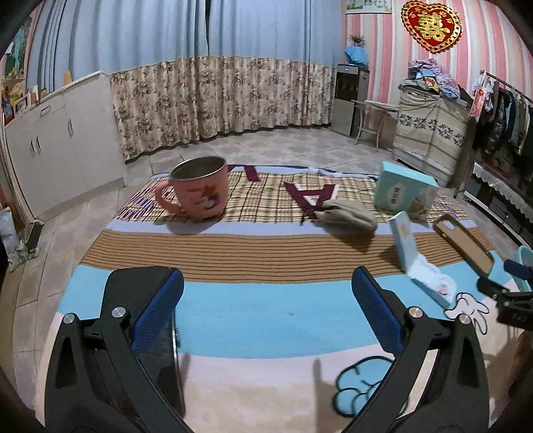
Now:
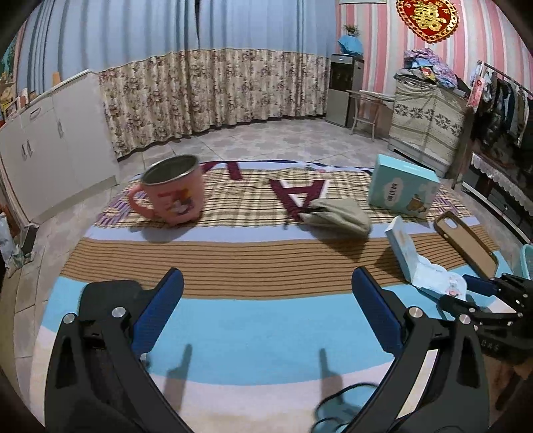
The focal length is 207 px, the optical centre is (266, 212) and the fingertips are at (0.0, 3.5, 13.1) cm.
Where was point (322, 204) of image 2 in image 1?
[334, 203]
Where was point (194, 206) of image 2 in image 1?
[220, 202]
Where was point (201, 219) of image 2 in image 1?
[224, 215]
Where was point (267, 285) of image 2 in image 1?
[286, 272]
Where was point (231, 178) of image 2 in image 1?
[249, 180]
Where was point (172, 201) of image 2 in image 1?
[201, 196]
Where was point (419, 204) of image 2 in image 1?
[419, 206]
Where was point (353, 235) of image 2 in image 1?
[362, 231]
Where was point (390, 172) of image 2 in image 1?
[393, 177]
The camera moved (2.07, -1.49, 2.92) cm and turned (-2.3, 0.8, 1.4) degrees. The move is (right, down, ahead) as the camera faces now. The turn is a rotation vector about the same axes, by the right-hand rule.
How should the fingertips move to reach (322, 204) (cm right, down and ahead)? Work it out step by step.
Same point in image 1: (334, 203)
Lens distortion: small
Without the rotation = (334, 203) rotated by (2.3, -0.8, -1.4) degrees = (331, 193)
Shift in y = 193 - 204 = -11 px
Pixels from centre = 193 - 212 = -19 px
Depth = (focal length · move down - pixels from centre · move ahead) / shift = (207 · (-1.49) - (-19) · 2.92) / (-11) = (-308.43 - (-55.48)) / (-11) = -252.95 / (-11) = 23.0 cm
Right of the camera ≈ 6.4 cm
Down from the camera ≈ -0.9 cm
From the fingertips = (right, down, depth) - fingertips = (6.4, -0.9, 23.0) - (0.0, 3.5, 13.1) = (6.4, -4.4, 9.9) cm
If I closed now, would that point be between the fingertips? no
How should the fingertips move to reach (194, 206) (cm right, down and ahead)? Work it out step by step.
Same point in image 1: (220, 202)
Lens distortion: too large to triangulate
Depth ≈ 23.5 cm
Right of the camera ≈ -8.5 cm
Down from the camera ≈ -0.6 cm
From the fingertips = (right, down, depth) - fingertips = (-8.5, -0.6, 23.5) - (0.0, 3.5, 13.1) = (-8.5, -4.1, 10.4) cm
If I closed now, would that point be between the fingertips? no
